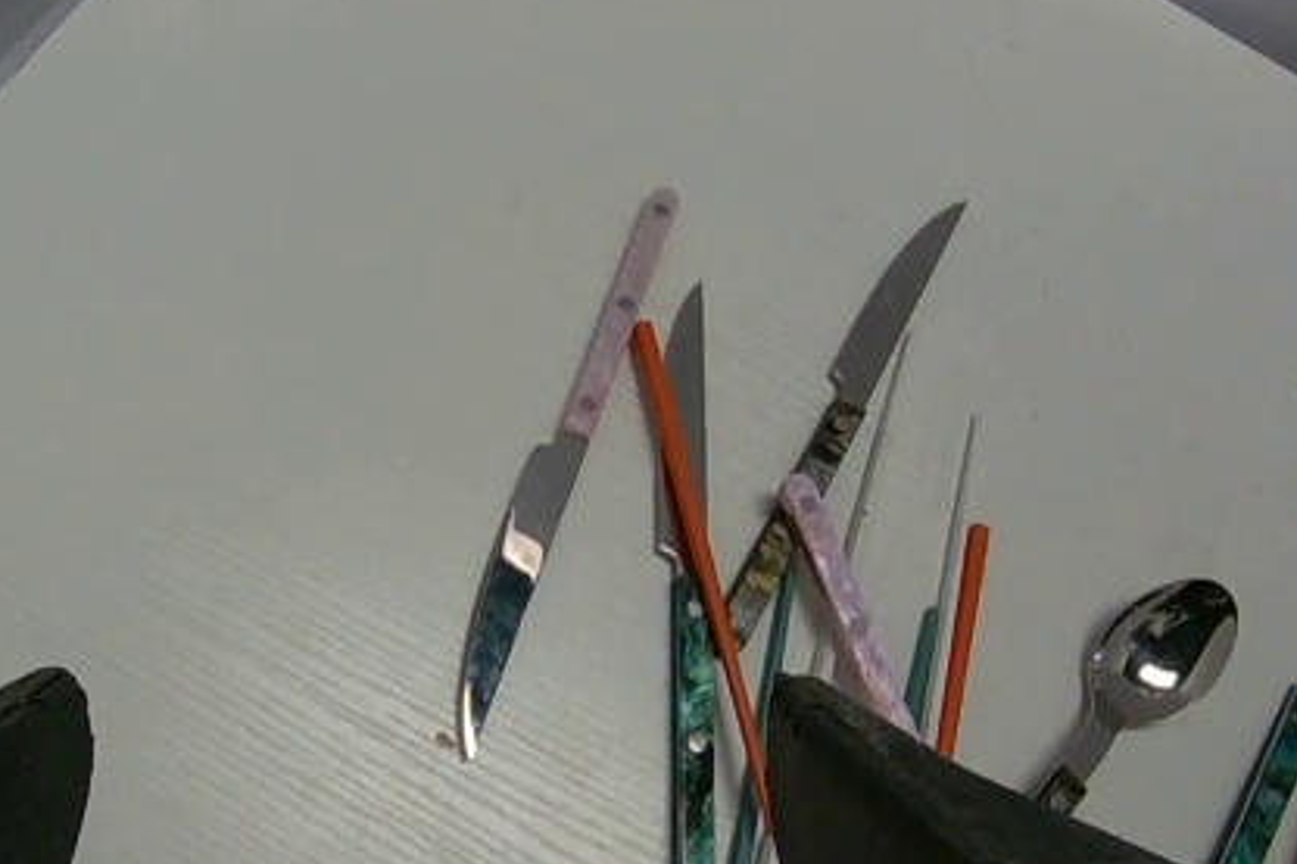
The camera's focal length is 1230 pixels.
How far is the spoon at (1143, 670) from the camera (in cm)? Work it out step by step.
Real size ≈ 8.6 cm
Endpoints: (1058, 756), (1223, 591)
Size in pixels = √((1223 - 1058)² + (756 - 591)²) = 233 px
Depth = focal length · real size / size in pixels = 1230 · 8.6 / 233 = 45.4 cm
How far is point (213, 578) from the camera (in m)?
0.392
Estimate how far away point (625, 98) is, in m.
0.490
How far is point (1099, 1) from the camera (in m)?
0.564
